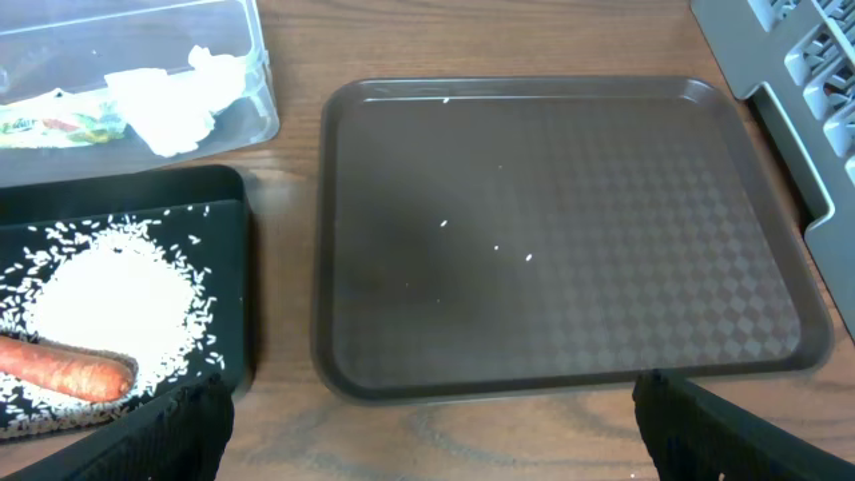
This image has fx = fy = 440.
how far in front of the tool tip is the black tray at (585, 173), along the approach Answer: Around 32.0 centimetres to go.
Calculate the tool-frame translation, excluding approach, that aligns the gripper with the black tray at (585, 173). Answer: Shift 14.4 centimetres to the right and 4.8 centimetres down.
